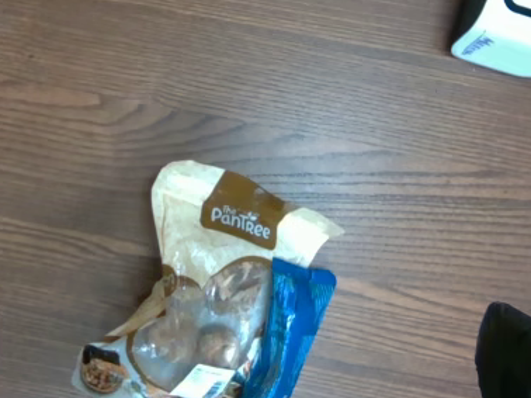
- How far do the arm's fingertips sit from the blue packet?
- Roughly 29.6cm
